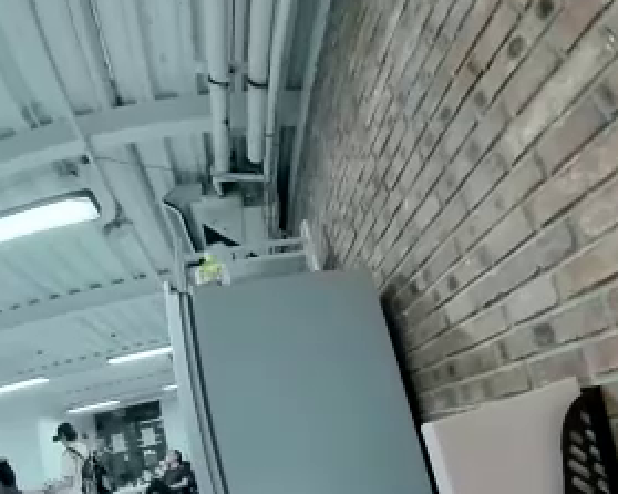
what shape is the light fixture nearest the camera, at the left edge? It's a long, narrow bar with a rounded end.
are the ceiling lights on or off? on
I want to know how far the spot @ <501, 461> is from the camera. About 28.8cm.
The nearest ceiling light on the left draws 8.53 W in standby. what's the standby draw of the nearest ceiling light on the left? 8.53 W
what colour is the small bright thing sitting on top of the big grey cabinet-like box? It's yellow-green.
